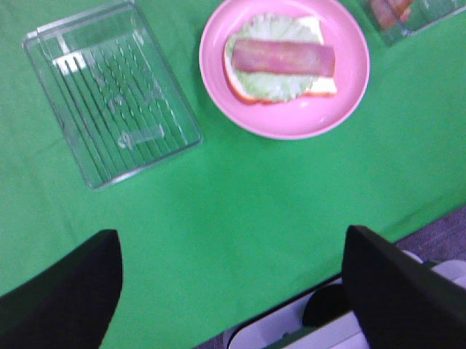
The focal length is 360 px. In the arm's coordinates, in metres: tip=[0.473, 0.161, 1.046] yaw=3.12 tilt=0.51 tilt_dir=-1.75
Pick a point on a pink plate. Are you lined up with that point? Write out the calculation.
Pink plate: at (306, 116)
Where the gripper would land: (201, 219)
Gap right in the image ≈ 0.130 m
Gap up in the image ≈ 0.131 m
Image right, in the arm's axes = (cos(yaw), sin(yaw)) = (cos(3.12), sin(3.12)) = (-1.000, 0.022)
Image up, in the arm's axes = (-sin(yaw), cos(yaw)) = (-0.022, -1.000)
Move = gap right × image right + gap up × image up = 0.130 × (-1.000, 0.022) + 0.131 × (-0.022, -1.000) = (-0.133, -0.128) m
Target = tip + move = (0.473, 0.161) + (-0.133, -0.128) = (0.340, 0.033) m
Distance to move = √((-0.133)² + (-0.128)²) = 0.185 m
Lined up (within 0.02 m)? 0.185 ≥ 0.02, so no
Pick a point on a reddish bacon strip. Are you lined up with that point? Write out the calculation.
Reddish bacon strip: at (277, 57)
Where the gripper would land: (201, 219)
Gap right in the image ≈ 0.087 m
Gap up in the image ≈ 0.197 m
Image right, in the arm's axes = (cos(yaw), sin(yaw)) = (cos(3.12), sin(3.12)) = (-1.000, 0.022)
Image up, in the arm's axes = (-sin(yaw), cos(yaw)) = (-0.022, -1.000)
Move = gap right × image right + gap up × image up = 0.087 × (-1.000, 0.022) + 0.197 × (-0.022, -1.000) = (-0.091, -0.195) m
Target = tip + move = (0.473, 0.161) + (-0.091, -0.195) = (0.382, -0.034) m
Distance to move = √((-0.091)² + (-0.195)²) = 0.215 m
Lined up (within 0.02 m)? 0.215 ≥ 0.02, so no
